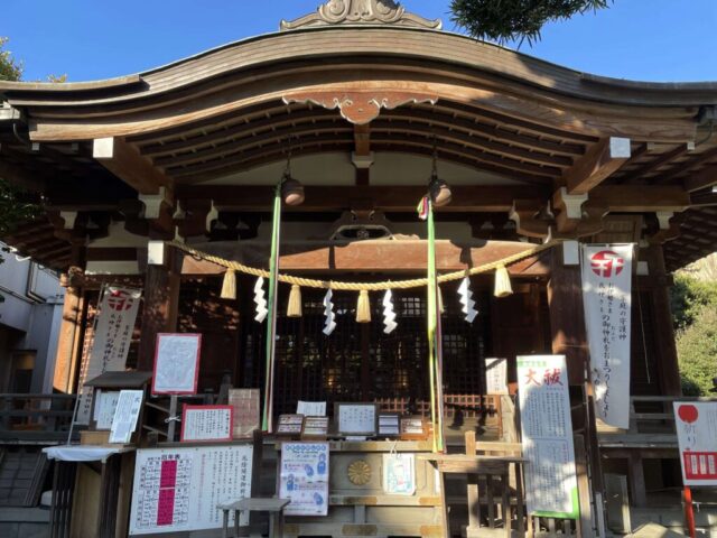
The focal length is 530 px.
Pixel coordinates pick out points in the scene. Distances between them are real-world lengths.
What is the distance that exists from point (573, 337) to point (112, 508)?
19.1ft

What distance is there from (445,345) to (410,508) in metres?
3.91

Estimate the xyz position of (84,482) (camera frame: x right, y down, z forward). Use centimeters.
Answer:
(-309, 241, 600)

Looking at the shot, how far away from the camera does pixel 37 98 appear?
237 inches

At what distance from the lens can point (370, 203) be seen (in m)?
7.64

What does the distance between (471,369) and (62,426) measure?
6994mm

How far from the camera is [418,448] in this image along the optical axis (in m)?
5.91

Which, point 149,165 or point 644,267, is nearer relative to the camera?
point 149,165

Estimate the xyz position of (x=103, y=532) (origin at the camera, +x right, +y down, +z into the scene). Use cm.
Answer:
(-266, 275, 554)

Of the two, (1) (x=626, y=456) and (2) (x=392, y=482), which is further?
(1) (x=626, y=456)

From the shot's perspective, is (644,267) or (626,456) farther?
(644,267)

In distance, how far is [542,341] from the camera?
29.8ft

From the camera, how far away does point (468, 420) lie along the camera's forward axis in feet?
29.6

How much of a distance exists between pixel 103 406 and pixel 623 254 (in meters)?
6.81

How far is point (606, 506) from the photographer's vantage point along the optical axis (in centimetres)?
646

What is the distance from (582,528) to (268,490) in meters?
3.61

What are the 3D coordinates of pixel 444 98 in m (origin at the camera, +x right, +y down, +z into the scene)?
(0.97, -1.93, 6.02)

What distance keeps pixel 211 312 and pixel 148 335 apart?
2451mm

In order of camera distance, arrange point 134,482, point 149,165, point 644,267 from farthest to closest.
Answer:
point 644,267 → point 149,165 → point 134,482

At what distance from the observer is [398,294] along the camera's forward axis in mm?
9461

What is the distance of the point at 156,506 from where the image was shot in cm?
562

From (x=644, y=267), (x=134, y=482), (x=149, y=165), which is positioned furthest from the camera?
(x=644, y=267)

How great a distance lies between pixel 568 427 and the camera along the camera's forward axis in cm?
573
